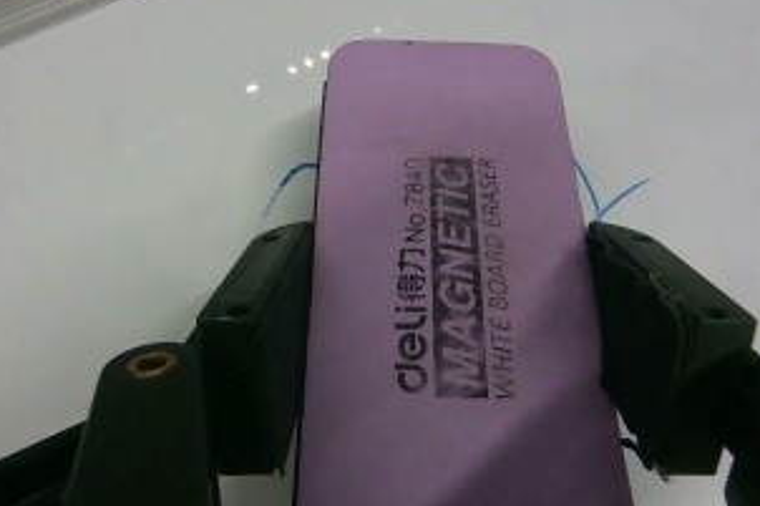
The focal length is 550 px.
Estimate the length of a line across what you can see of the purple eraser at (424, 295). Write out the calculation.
Physical size: about 4.5 cm
Edges: (313, 295), (592, 295)
Size in pixels = 592 - 313 = 279 px
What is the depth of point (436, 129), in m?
0.10
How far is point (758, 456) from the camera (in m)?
0.06
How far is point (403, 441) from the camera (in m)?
0.08
